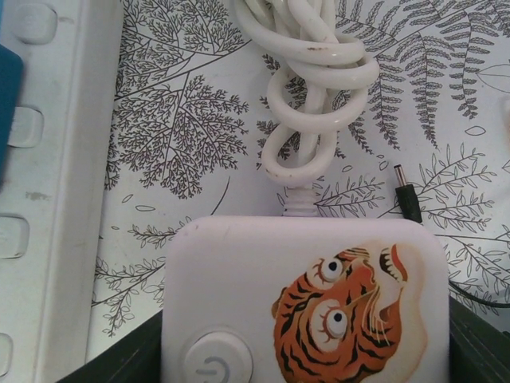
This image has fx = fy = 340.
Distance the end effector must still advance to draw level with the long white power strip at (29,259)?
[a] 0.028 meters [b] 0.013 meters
[a] 0.028 meters
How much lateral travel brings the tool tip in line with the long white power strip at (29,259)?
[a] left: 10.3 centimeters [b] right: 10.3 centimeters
[a] left: 10.3 centimeters
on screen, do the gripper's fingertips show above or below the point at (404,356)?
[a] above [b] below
[a] above
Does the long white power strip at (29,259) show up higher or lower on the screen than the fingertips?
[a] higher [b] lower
[a] higher
